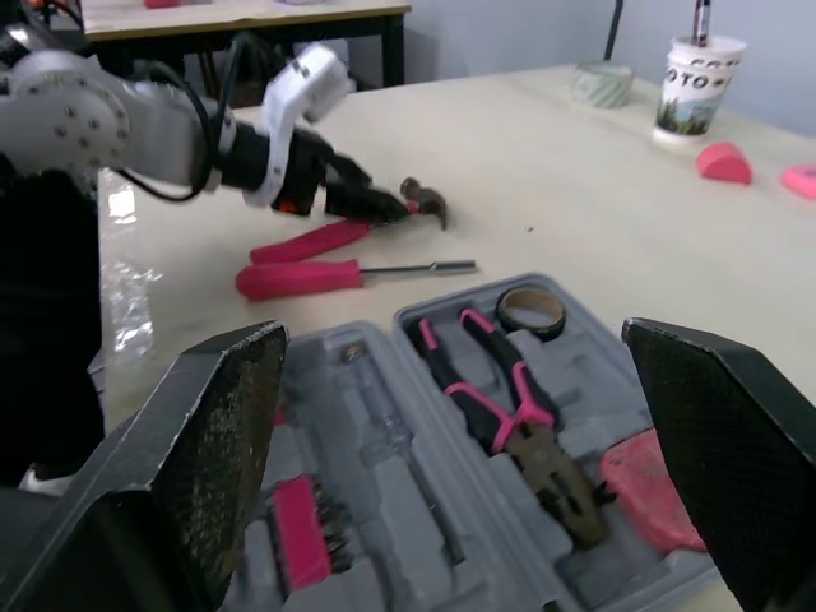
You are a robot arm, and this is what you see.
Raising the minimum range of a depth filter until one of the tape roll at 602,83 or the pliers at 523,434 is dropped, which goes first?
the pliers
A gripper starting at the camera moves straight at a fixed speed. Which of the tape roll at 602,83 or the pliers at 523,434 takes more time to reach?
the tape roll
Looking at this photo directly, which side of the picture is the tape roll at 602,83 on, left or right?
right
